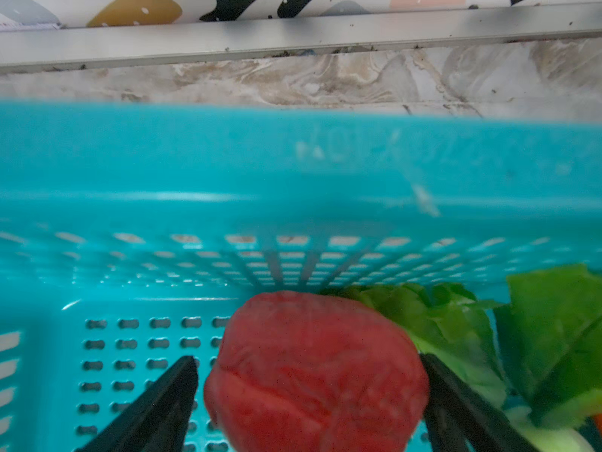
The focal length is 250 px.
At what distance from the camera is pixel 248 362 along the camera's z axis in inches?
3.27

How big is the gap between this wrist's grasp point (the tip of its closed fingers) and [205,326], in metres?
0.061

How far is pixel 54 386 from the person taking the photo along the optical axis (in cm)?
12.2

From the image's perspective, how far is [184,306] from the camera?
13.0cm

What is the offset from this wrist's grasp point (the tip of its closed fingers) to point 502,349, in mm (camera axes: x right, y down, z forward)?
(91, 4, 19)

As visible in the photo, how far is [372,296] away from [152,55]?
193 mm

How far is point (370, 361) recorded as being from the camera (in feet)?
0.253

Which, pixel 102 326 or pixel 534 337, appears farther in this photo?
pixel 102 326

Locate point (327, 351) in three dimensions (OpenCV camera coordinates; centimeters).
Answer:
(0.8, 3.7, 8.0)

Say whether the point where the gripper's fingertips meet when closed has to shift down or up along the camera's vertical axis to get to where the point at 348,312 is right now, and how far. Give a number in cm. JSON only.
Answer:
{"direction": "up", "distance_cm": 2.2}

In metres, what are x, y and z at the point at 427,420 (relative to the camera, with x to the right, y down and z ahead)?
(0.044, 0.063, 0.088)

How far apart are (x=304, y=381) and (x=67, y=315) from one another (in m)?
0.122

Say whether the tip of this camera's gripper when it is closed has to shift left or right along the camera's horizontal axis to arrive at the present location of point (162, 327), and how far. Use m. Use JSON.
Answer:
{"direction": "left", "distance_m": 0.071}

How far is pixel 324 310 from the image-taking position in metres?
0.088

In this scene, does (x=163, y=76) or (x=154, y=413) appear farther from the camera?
(x=163, y=76)

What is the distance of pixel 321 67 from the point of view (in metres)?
0.150

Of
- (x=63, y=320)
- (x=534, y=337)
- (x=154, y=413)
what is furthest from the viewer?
(x=63, y=320)

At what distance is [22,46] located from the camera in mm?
160

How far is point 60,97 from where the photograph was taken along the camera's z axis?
142 mm

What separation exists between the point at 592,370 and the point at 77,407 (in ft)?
0.694

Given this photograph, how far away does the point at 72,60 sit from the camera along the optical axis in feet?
0.527

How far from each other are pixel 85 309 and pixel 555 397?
206mm

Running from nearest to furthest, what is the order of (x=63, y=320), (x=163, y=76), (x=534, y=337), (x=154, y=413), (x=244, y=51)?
(x=154, y=413), (x=534, y=337), (x=63, y=320), (x=163, y=76), (x=244, y=51)

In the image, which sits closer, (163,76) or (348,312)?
(348,312)

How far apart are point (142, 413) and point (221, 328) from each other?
6.2cm

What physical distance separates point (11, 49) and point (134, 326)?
178 millimetres

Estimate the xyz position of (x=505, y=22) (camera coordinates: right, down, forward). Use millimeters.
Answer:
(150, -140, 179)
